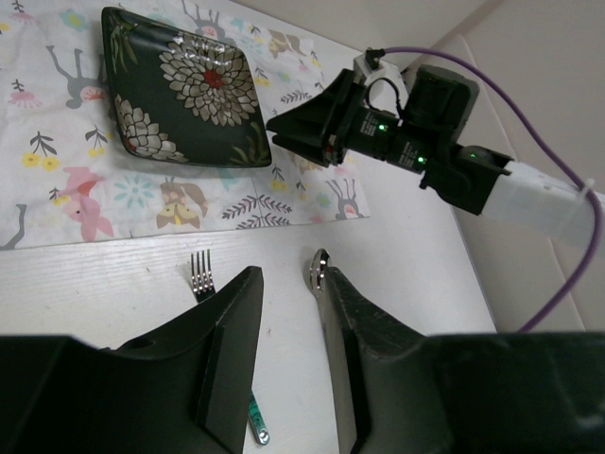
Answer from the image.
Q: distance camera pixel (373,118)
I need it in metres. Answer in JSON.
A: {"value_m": 0.424}
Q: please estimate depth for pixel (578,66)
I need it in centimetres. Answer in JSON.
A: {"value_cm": 69.2}
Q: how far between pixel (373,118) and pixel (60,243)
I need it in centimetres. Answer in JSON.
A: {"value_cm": 34.3}
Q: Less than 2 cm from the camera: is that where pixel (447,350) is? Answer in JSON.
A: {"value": false}
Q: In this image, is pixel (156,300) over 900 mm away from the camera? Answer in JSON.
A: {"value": false}
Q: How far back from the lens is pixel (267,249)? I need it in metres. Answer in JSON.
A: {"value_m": 0.473}
